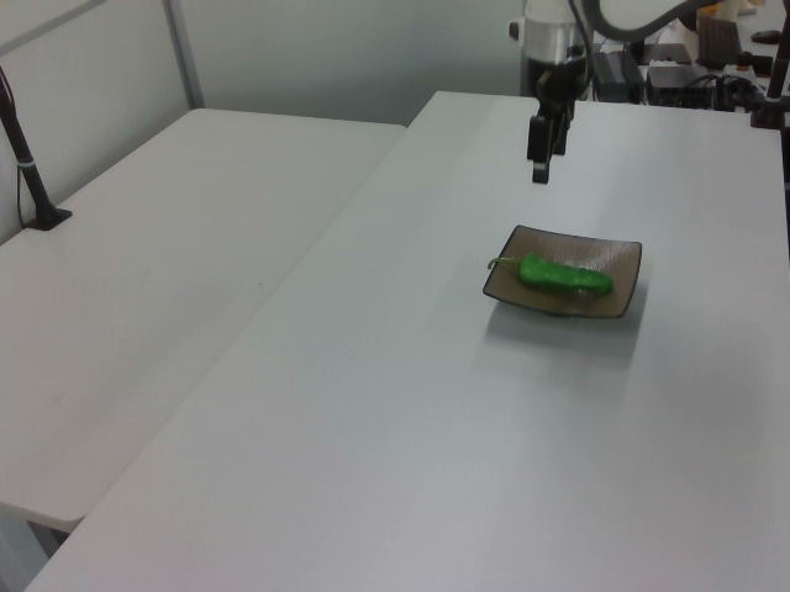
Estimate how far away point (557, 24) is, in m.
0.92
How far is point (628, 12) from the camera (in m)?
0.81
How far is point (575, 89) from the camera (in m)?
0.98
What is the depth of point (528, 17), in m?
0.95
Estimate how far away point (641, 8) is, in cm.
80.0
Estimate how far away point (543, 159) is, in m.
1.00
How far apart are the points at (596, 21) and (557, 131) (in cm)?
19.6
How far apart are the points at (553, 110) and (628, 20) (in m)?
0.20
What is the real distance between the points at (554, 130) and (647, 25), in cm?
22.3
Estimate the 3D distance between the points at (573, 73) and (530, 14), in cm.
9.3
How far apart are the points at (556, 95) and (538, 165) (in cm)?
9.7
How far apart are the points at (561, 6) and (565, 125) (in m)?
0.20
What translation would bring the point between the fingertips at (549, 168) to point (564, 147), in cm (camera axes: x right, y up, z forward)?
2.6, 3.4, 1.9
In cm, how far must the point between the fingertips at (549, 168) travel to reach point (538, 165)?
6.2
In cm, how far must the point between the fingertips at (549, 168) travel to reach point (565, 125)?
6.4
